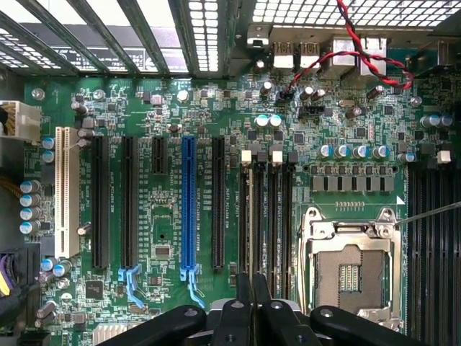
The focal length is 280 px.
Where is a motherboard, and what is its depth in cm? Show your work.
Position in the image: (168, 187)
Edges: (22, 212), (407, 204)
Apparent size = sqrt((407 - 22)^2 + (212 - 204)^2) = 385 px
Physical size: about 27.2 cm
Depth = focal length * physical size / apparent size = 280 * 27.2 / 385 = 19.8 cm
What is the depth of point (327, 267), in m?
0.204
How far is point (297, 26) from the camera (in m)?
0.168
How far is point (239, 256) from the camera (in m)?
0.203
